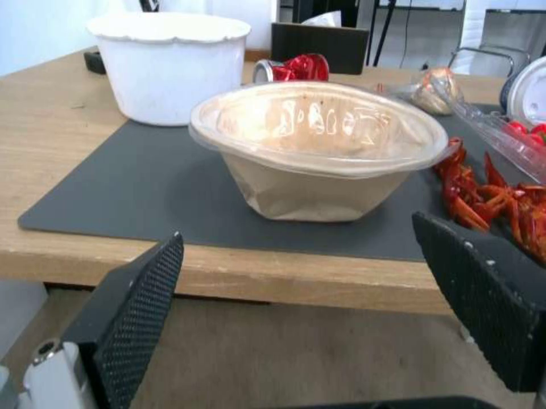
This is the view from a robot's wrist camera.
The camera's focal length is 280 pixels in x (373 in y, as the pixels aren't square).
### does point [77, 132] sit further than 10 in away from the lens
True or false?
true

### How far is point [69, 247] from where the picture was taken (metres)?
Close to 0.219 m.

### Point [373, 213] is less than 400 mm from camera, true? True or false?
true

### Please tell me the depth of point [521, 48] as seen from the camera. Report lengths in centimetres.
Its depth is about 249.5 cm.

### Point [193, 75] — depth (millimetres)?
355 mm, roughly.

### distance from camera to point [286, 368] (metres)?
About 0.994 m.

